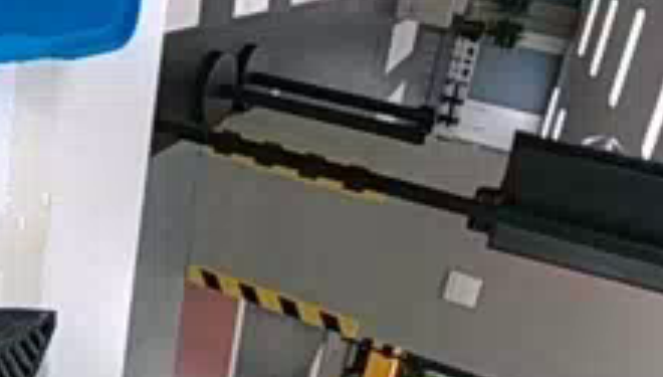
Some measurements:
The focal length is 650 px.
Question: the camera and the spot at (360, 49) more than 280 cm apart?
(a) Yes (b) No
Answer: a

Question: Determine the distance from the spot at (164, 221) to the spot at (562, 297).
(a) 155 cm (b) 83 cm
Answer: a

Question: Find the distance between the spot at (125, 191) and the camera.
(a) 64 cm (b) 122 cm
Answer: a

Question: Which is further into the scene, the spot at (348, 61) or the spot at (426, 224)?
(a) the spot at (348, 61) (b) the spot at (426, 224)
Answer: a

